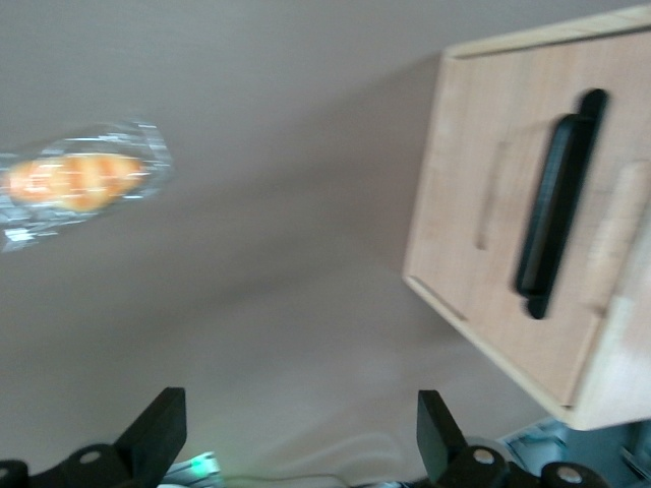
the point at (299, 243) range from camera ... 20.8 inches.
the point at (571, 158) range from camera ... 13.1 inches.
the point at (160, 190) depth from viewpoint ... 17.5 inches.
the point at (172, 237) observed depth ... 18.5 inches.
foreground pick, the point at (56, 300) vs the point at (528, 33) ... The point at (528, 33).
